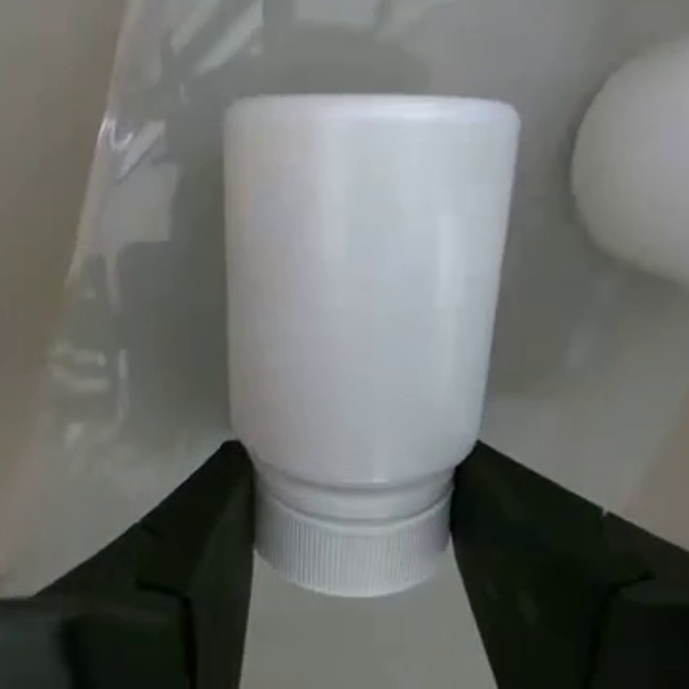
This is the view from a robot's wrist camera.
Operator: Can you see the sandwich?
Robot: no
Operator: Do you have the white pill bottle in sight?
Robot: yes
